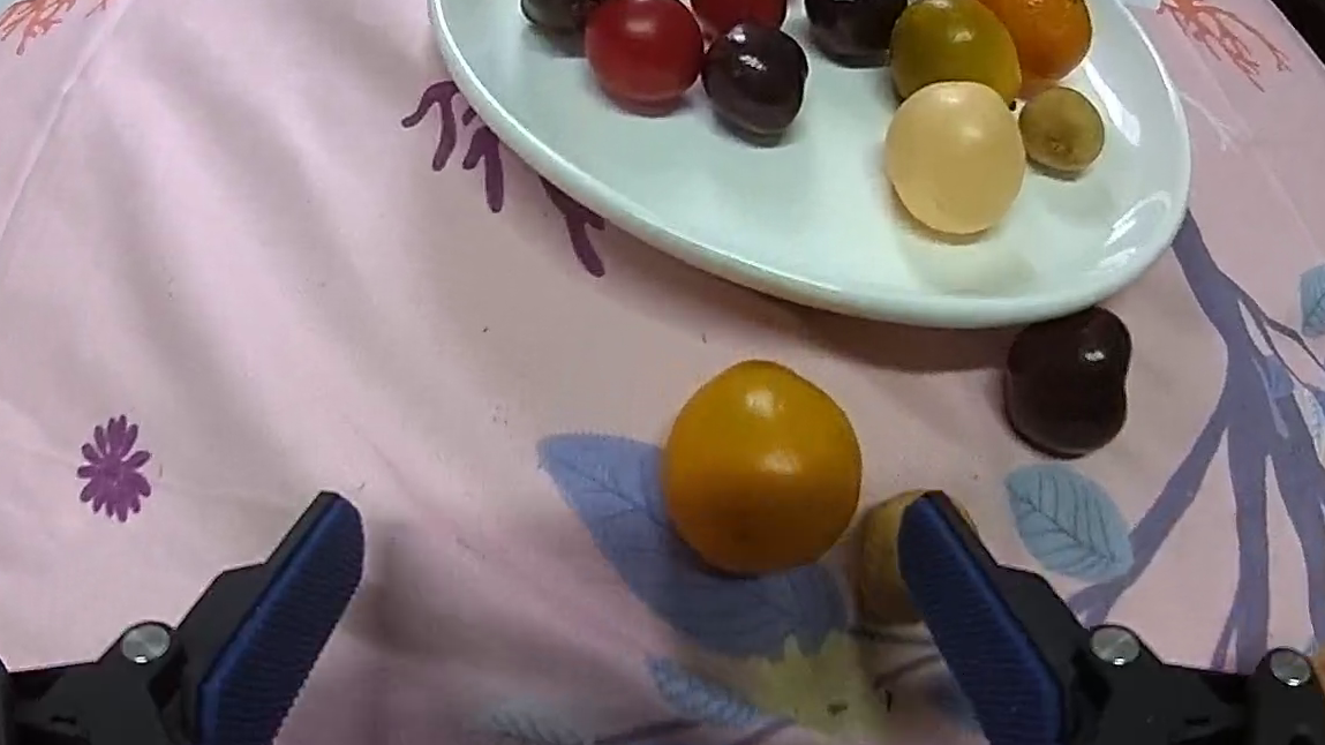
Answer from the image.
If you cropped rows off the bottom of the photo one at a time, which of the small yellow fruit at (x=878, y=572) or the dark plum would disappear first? The small yellow fruit.
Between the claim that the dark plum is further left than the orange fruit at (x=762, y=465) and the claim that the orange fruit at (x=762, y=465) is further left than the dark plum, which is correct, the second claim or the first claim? The second claim.
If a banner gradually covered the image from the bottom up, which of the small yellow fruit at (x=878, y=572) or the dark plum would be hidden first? The small yellow fruit.
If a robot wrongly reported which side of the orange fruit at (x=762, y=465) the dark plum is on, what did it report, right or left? Left.
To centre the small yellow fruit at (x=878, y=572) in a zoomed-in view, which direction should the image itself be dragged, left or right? Left.
